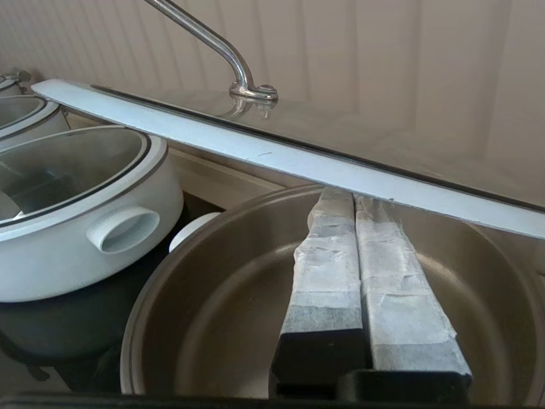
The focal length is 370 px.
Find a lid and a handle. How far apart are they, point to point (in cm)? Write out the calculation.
Lid: pixel (32, 179), depth ≈ 60.7 cm
Handle: pixel (125, 226), depth ≈ 47.6 cm
Offset in the image plane ≈ 23.8 cm
Depth offset = 60.7 - 47.6 = 13.1 cm
Total distance = √(offset in the image plane² + depth offset²) = √(23.8² + 13.1²) = 27.2 cm
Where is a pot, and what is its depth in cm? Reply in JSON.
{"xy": [70, 200], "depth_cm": 45.2}
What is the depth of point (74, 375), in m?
0.384
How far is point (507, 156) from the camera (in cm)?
36.6
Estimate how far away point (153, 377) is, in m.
0.283
